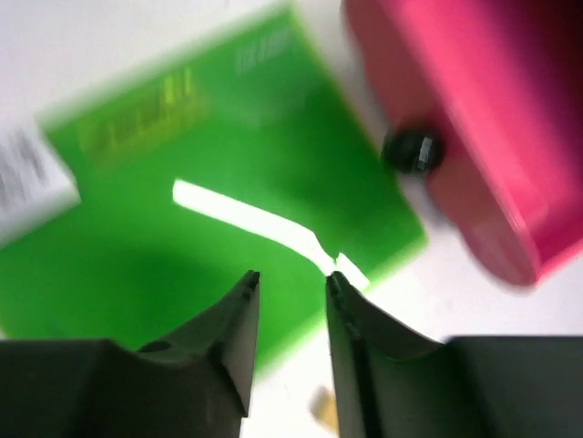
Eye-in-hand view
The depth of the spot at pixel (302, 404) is 28.4 cm.
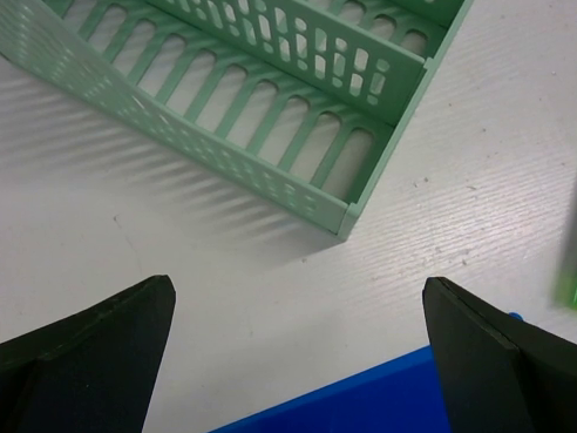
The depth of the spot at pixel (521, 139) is 29.0 cm.
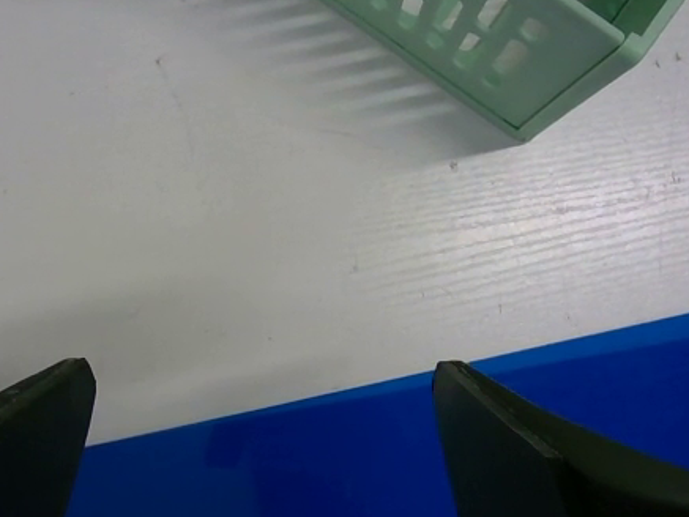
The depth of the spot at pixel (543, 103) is 21.0 cm.
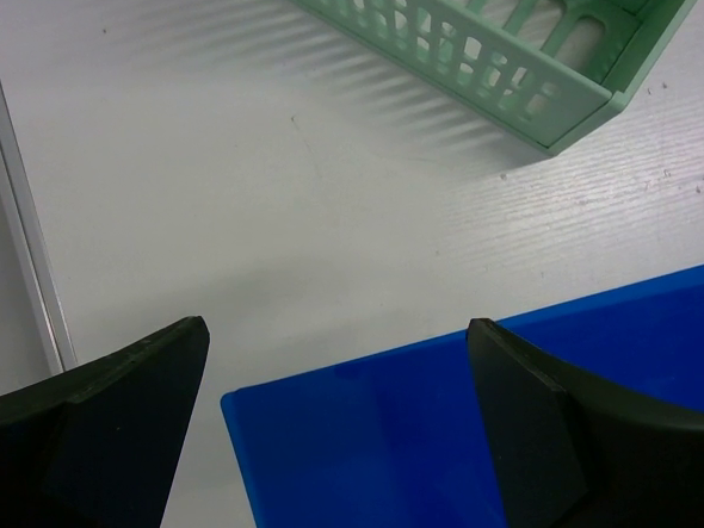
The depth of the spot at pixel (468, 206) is 25.6 cm.
